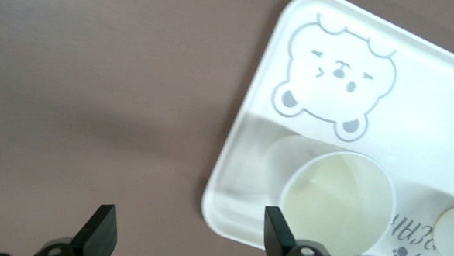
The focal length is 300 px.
1. If one arm comes in from the left edge of the photo and another from the right, which arm is nearer to the cup, left or right?
right
2. Would swinging the camera left bring the tray @ <384, 105> closer to the middle of the image?
no
3. If you stood in front of the camera looking at it, would the cup be on your left?
yes
